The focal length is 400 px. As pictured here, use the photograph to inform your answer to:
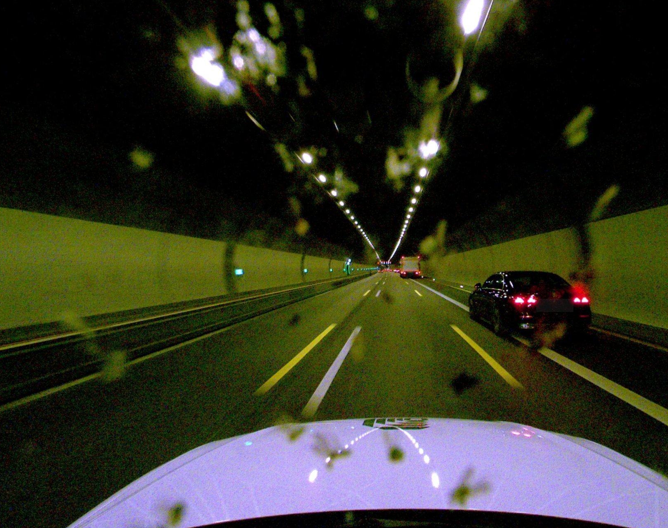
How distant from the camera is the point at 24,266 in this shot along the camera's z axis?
12.1 meters

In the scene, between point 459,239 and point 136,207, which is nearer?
point 136,207

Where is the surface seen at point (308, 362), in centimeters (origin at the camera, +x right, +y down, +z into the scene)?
(-36, 159, 664)

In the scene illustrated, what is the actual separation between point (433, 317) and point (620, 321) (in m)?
5.07

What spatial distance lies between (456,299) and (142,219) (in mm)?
13859

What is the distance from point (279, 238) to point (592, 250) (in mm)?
24894

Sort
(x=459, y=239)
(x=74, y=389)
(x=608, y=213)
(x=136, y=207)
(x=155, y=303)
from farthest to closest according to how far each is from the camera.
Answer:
1. (x=459, y=239)
2. (x=155, y=303)
3. (x=136, y=207)
4. (x=608, y=213)
5. (x=74, y=389)

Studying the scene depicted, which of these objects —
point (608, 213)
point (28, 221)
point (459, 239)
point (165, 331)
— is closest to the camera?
point (165, 331)

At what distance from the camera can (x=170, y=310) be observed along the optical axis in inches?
641

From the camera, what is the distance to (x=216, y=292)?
23269 millimetres

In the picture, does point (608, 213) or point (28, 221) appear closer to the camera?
point (608, 213)

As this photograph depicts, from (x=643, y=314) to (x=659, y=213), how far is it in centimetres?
265

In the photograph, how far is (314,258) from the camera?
51.6m

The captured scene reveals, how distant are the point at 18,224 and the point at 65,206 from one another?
1411 millimetres

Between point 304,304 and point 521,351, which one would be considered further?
point 304,304

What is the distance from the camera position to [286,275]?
3817cm

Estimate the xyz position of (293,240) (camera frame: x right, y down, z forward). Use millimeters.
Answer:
(-3463, -2115, 38203)

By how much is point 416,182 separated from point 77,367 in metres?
24.5

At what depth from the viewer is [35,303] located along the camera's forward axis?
12274 millimetres

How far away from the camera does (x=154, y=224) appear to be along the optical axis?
17.4 meters

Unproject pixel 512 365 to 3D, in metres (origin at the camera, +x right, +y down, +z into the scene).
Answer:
(2.82, 1.57, 5.92)

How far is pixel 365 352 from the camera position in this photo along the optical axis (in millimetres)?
7293

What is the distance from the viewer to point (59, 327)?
11.9 metres
